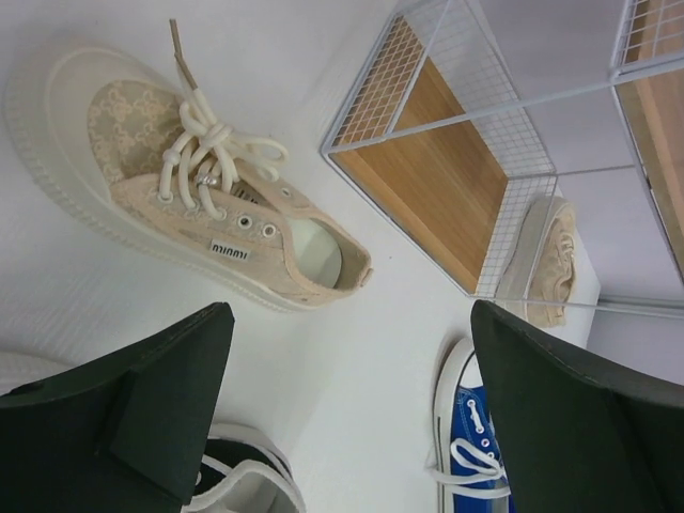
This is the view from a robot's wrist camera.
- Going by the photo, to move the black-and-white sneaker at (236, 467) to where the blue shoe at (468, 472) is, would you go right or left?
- Right
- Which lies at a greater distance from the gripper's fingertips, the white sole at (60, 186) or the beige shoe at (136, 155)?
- The white sole
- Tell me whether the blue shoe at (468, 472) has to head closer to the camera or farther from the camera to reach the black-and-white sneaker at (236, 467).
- Closer
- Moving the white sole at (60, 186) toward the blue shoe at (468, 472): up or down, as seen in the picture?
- Down
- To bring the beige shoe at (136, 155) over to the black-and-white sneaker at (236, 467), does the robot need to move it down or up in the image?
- Down
